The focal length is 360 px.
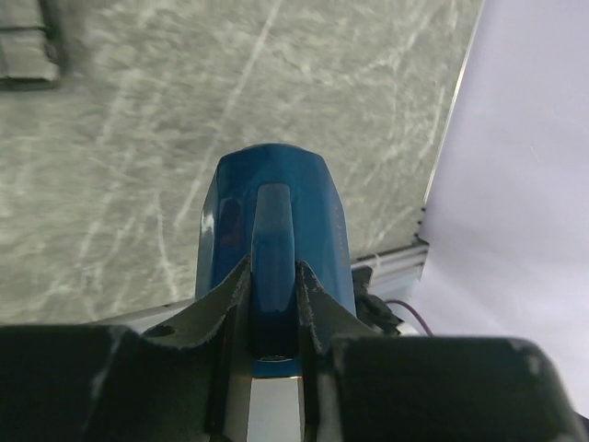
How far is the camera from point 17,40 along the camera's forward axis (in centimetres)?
27.1

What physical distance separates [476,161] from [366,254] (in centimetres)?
28.2

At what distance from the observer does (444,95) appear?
0.629 metres

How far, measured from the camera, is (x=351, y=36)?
0.457 meters

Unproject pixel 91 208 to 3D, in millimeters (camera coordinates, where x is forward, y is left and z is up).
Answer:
(348, 196, 14)

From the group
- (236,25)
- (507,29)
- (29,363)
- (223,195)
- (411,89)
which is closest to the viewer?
(29,363)

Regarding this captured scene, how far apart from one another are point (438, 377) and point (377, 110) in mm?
550

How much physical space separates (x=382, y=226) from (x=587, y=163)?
0.330 meters

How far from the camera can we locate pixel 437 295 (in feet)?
2.602

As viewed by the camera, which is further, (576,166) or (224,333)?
(576,166)

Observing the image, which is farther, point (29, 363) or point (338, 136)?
point (338, 136)

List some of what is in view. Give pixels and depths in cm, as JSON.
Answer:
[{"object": "mug", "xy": [276, 216], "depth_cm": 14.5}]

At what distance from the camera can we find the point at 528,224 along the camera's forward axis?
0.633m

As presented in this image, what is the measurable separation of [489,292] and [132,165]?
67.5 centimetres

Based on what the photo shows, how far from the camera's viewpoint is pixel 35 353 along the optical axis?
0.033 m

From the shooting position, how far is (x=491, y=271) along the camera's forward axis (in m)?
0.693

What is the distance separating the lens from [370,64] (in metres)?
0.495

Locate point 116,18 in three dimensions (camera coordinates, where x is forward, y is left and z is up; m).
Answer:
(0.303, 0.150, 0.174)
